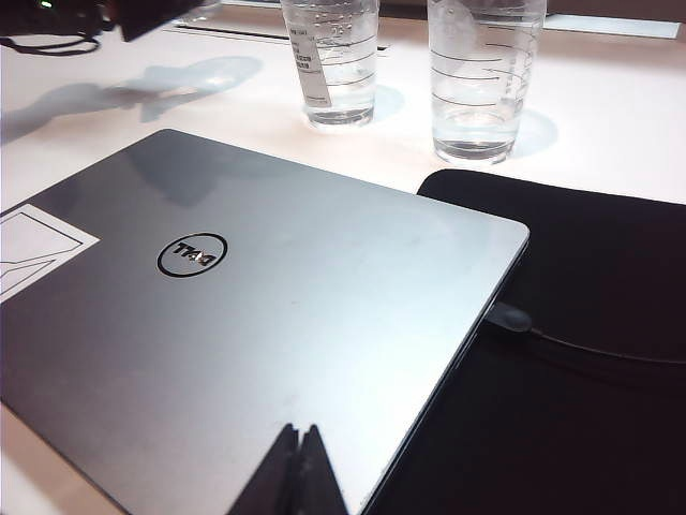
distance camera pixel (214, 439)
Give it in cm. 19.4
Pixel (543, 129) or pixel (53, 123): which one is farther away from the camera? pixel (53, 123)
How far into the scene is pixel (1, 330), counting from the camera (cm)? 25.0
